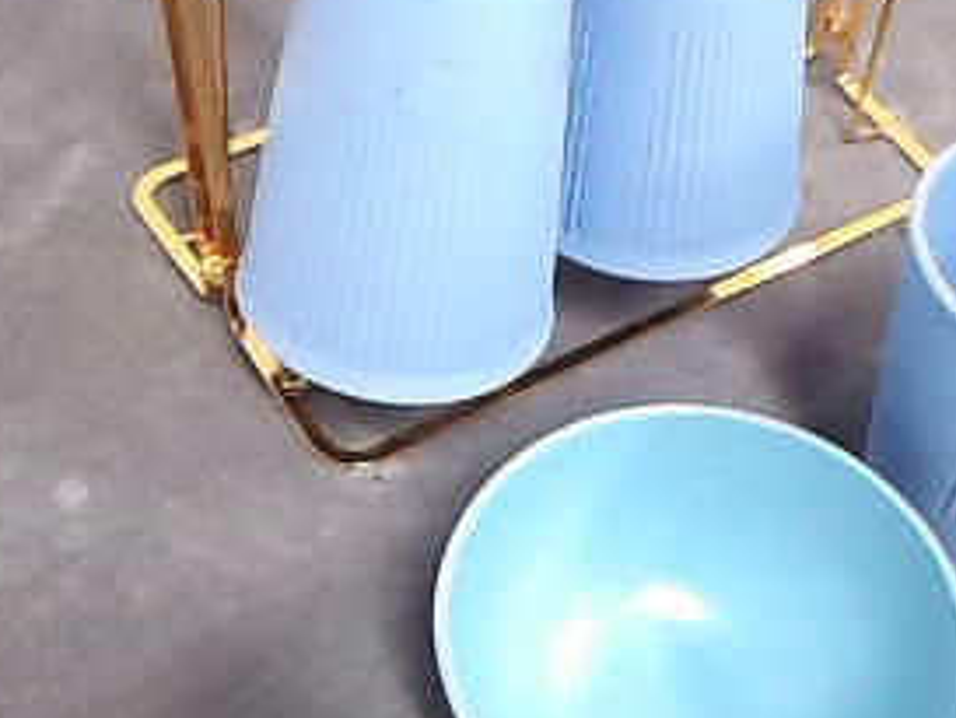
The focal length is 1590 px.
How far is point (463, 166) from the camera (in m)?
0.354
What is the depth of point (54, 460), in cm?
42.7
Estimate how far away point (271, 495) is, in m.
0.427
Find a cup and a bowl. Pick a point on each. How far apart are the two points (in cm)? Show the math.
Cup: at (397, 281), depth ≈ 37.0 cm
Bowl: at (691, 583), depth ≈ 40.2 cm
Difference in the image plane ≈ 10.2 cm
Depth difference = 40.2 - 37.0 = 3.2 cm
Distance = sqrt(difference in the image plane^2 + depth difference^2) = sqrt(10.2^2 + 3.2^2) = 10.7 cm
